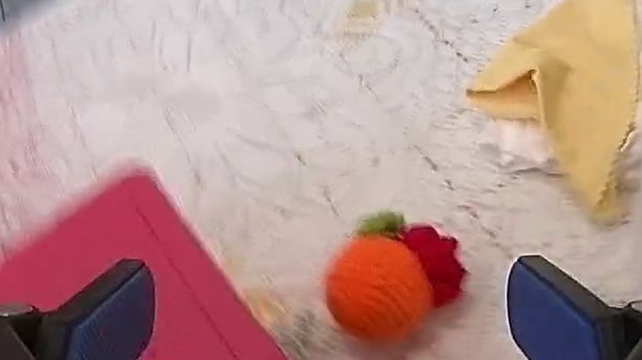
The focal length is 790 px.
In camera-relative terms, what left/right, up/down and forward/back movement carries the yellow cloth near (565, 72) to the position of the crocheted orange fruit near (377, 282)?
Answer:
left 88 mm, down 79 mm, back 58 mm
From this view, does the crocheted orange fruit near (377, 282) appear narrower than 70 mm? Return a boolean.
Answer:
true
